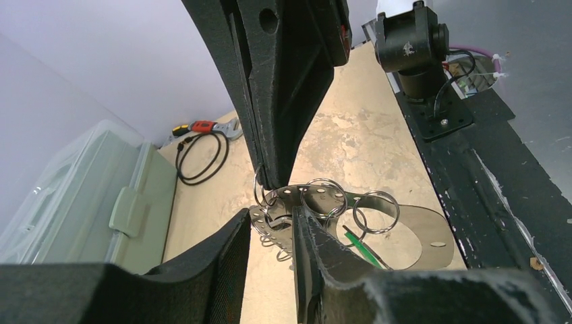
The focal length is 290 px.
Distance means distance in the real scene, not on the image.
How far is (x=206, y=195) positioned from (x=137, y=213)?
138mm

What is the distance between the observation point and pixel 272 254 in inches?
17.96

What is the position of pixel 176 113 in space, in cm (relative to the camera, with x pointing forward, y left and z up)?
(87.3, 34.5, 15.3)

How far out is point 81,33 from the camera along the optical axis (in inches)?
26.77

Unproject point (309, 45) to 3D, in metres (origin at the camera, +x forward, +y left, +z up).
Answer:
(0.152, -0.010, 0.063)

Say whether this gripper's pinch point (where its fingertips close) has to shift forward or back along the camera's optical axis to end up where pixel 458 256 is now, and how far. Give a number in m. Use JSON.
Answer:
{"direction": "forward", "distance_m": 0.177}

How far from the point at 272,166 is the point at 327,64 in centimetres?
6.9

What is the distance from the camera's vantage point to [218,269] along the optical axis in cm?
7.5

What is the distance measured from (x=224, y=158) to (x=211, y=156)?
0.056 metres

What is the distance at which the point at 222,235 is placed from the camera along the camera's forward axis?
10.4 cm

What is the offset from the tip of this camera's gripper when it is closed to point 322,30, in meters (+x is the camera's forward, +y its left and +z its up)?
(0.002, -0.025, 0.094)

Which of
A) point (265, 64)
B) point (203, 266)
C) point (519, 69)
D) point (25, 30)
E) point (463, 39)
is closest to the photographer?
point (203, 266)

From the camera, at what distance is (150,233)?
575mm

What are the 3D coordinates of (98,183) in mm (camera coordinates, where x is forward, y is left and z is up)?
(540, 362, -35)

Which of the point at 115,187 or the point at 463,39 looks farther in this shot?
the point at 115,187

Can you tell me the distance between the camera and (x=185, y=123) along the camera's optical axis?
2.969 feet

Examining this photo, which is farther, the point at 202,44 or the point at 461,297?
the point at 202,44

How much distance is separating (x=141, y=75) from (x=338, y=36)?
76.8 centimetres

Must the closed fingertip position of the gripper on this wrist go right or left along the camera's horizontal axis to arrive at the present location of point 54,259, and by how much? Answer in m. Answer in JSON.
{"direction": "left", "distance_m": 0.344}

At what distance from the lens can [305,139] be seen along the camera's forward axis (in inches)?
22.57

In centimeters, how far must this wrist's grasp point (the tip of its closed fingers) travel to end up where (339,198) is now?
3.5

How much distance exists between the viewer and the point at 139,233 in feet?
1.798

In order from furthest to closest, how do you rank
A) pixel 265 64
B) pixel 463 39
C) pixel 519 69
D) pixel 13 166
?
1. pixel 13 166
2. pixel 463 39
3. pixel 519 69
4. pixel 265 64

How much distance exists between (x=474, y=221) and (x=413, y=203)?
0.242 ft

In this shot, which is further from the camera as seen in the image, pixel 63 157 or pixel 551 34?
pixel 63 157

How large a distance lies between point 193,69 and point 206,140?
188mm

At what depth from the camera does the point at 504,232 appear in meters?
0.312
